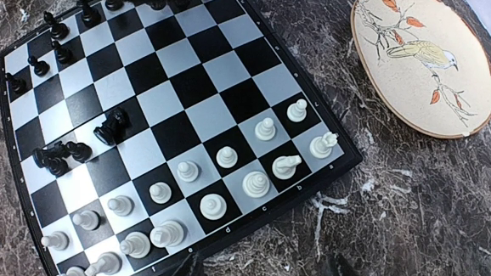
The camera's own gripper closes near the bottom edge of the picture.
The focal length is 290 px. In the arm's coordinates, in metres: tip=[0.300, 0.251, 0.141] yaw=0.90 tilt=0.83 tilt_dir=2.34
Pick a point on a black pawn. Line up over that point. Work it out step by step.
Black pawn: at (40, 65)
Going straight down, the gripper lands at: (241, 245)
Offset right in the picture ~ -0.200 m
Offset up in the picture ~ 0.141 m
Picture right, in the arm's axes = (cos(yaw), sin(yaw)) = (cos(0.90), sin(0.90)) = (0.622, 0.783)
Picture up, in the arm's axes = (-sin(yaw), cos(yaw)) = (-0.783, 0.622)
Move = offset right * picture right + offset up * picture up = -0.200 * (0.622, 0.783) + 0.141 * (-0.783, 0.622) = (-0.235, -0.069) m
Target = tip + move = (0.300, 0.251) + (-0.235, -0.069) = (0.065, 0.182) m
Length of the move = sqrt((-0.235)**2 + (-0.069)**2) = 0.245 m
Lined up to begin with (within 0.02 m)? 0.245 >= 0.02, so no
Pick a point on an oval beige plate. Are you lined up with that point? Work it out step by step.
Oval beige plate: at (423, 59)
Going straight down, the gripper lands at: (241, 245)
Offset right in the picture ~ 0.195 m
Offset up in the picture ~ 0.182 m
Picture right, in the arm's axes = (cos(yaw), sin(yaw)) = (cos(0.90), sin(0.90)) = (0.622, 0.783)
Picture up, in the arm's axes = (-sin(yaw), cos(yaw)) = (-0.783, 0.622)
Move = offset right * picture right + offset up * picture up = 0.195 * (0.622, 0.783) + 0.182 * (-0.783, 0.622) = (-0.021, 0.266) m
Target = tip + move = (0.300, 0.251) + (-0.021, 0.266) = (0.279, 0.517) m
Length of the move = sqrt((-0.021)**2 + 0.266**2) = 0.267 m
Lined up (within 0.02 m)? 0.267 >= 0.02, so no
